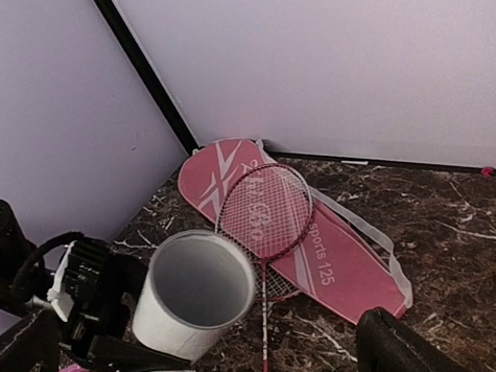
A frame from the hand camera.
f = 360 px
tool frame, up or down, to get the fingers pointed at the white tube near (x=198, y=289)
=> down
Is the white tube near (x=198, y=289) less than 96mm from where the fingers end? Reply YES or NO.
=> NO
